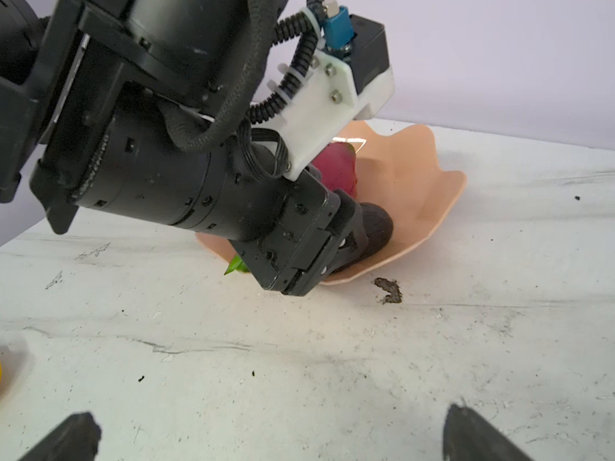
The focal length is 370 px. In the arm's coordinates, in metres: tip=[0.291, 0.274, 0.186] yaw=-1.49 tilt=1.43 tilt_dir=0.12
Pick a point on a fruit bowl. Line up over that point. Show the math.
Fruit bowl: pixel (402, 181)
Where the gripper would land: below the image
Error right in the image: about 0.120 m
Error up in the image: about 0.292 m
Image right, in the arm's axes = (cos(yaw), sin(yaw)) = (cos(-1.49), sin(-1.49)) = (0.081, -0.997)
Image up, in the arm's axes = (-sin(yaw), cos(yaw)) = (0.997, 0.081)
Move = error right * image right + error up * image up = 0.120 * (0.081, -0.997) + 0.292 * (0.997, 0.081) = (0.301, -0.096) m
New position = tip + move = (0.291, 0.274) + (0.301, -0.096) = (0.592, 0.178) m
Distance to move = sqrt(0.301^2 + (-0.096)^2) = 0.316 m
Already lined up (within 0.02 m)? 0.316 >= 0.02, so no
